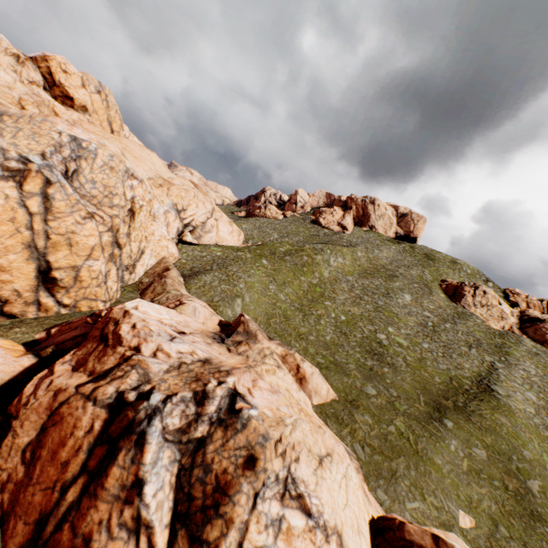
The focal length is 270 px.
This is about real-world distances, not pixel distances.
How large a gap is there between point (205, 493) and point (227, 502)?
90 cm

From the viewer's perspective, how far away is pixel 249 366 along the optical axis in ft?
64.7

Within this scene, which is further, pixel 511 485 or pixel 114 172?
pixel 114 172

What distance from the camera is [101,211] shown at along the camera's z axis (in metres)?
23.8

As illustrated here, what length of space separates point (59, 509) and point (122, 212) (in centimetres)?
2223

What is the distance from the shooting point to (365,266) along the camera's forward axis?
60.7m

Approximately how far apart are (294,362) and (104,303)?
1827cm

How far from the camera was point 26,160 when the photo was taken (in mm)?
19078

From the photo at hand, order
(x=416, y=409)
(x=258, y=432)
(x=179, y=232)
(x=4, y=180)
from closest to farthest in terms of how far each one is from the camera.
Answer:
(x=258, y=432) → (x=4, y=180) → (x=416, y=409) → (x=179, y=232)

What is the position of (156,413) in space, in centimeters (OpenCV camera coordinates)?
(-468, 553, 1089)

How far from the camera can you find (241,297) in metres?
33.1

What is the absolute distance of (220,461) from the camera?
1038 cm

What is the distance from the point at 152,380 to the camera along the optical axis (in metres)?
12.7

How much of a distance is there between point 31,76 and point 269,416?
157 ft

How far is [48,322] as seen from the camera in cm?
2152

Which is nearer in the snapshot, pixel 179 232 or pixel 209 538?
pixel 209 538

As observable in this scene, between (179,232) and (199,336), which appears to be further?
(179,232)

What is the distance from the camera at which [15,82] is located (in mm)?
28734

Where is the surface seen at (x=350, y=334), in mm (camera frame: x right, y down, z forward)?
(10121, 7973, 36188)

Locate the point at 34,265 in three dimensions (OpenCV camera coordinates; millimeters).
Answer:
(-18097, -680, 20719)

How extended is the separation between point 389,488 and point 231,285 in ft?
79.2

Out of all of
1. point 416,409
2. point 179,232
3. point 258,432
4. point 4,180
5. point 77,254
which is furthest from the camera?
point 179,232

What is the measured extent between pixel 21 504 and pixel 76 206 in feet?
62.2
